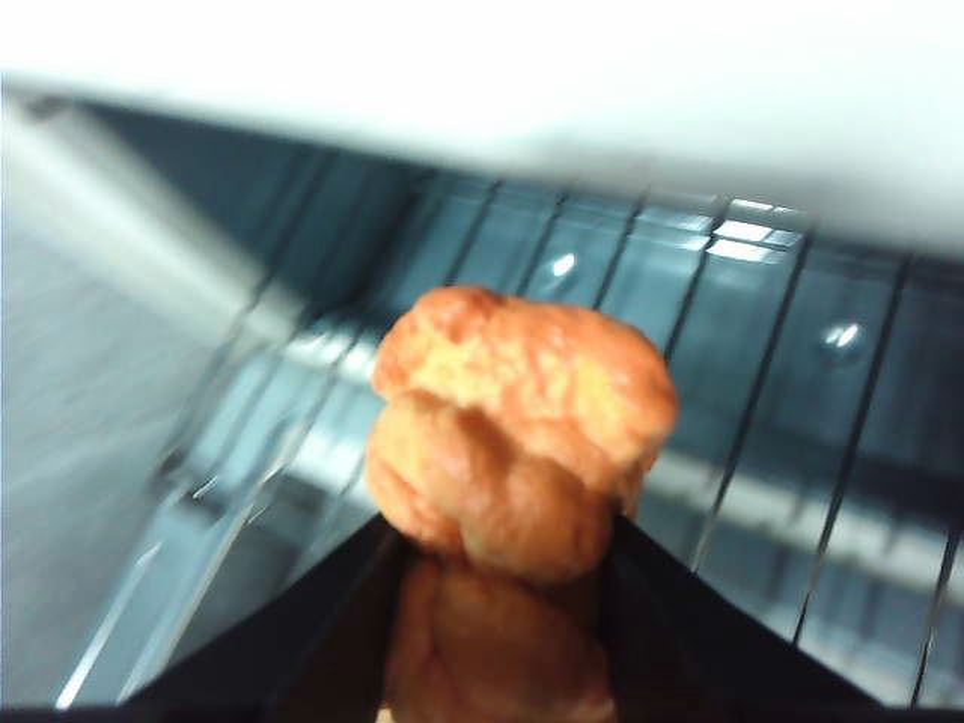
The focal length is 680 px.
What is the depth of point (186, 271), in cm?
21.6
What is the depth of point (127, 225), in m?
0.19
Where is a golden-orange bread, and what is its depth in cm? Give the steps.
Location: (487, 651)
Edge pixels: (392, 640), (594, 640)
Span in pixels = 594 - 392 = 202 px
True span ≈ 2.9 cm
Distance from the camera = focal length * true span / span in pixels = 680 * 2.9 / 202 = 9.8 cm
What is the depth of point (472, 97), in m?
0.11
